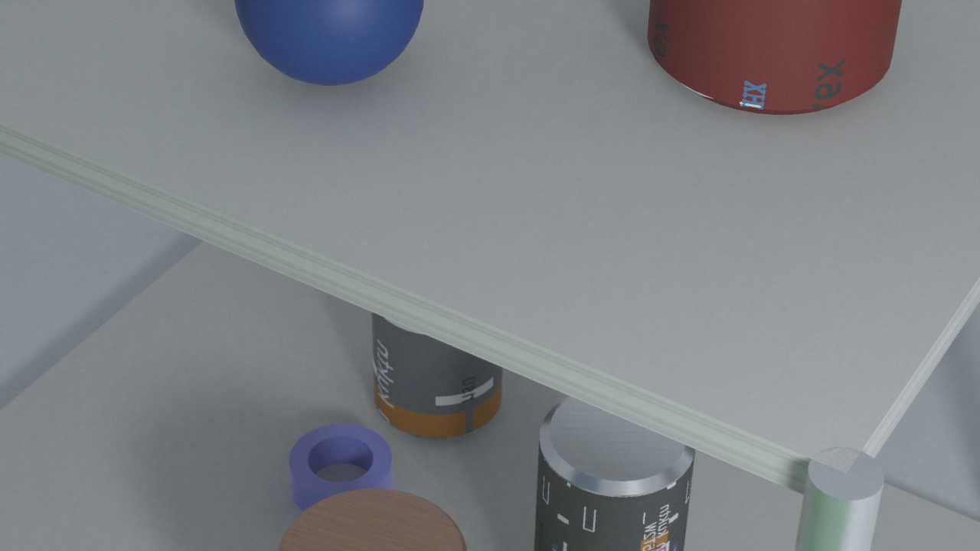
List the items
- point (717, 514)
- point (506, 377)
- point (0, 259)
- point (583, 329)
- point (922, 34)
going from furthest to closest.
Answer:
point (0, 259) > point (506, 377) > point (717, 514) > point (922, 34) > point (583, 329)

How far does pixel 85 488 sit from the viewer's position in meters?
0.981

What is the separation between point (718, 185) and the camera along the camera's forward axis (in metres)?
0.671

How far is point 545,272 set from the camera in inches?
24.96

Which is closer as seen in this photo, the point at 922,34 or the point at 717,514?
the point at 922,34

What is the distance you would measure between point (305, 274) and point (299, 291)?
45.5 centimetres

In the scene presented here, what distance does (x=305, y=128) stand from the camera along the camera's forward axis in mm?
692

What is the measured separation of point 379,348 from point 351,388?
58 mm

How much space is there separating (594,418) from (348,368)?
23.6 cm

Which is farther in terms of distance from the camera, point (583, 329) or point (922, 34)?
point (922, 34)

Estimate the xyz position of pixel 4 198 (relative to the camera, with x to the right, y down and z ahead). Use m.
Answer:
(-0.289, -0.046, 1.186)

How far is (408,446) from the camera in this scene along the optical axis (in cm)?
100.8

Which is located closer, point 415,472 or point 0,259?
point 415,472

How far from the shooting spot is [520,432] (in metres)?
1.017

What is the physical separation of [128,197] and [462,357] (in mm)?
324

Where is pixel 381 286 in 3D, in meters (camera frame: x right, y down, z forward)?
(-0.034, 0.004, 0.631)

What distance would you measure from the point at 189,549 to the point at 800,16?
43.2cm

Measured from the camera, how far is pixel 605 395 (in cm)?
60.2

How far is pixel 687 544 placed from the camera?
959 millimetres

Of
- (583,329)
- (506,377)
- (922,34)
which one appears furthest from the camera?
(506,377)

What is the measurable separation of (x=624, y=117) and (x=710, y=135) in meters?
0.031

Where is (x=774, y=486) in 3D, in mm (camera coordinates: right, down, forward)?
(141, 105, 991)

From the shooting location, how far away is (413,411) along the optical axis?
996 millimetres
